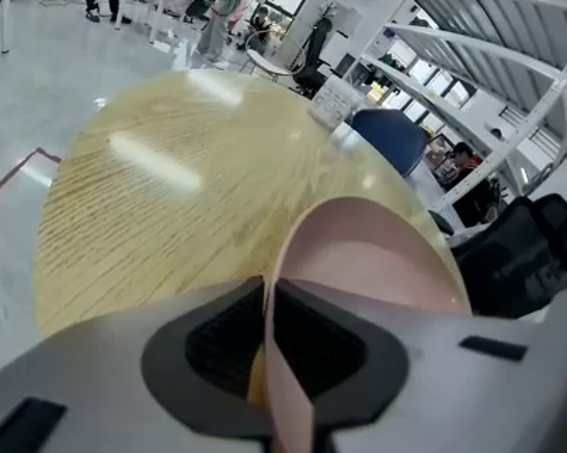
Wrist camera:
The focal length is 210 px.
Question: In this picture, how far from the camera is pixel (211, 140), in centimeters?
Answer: 17.5 cm.

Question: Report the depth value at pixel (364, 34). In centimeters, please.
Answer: 330.8 cm.

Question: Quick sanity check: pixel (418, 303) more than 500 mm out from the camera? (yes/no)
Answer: No.

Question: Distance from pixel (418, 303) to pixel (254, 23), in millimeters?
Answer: 4920 mm.

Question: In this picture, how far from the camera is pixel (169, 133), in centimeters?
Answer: 15.1 cm.

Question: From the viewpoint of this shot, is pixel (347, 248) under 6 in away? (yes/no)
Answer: No.

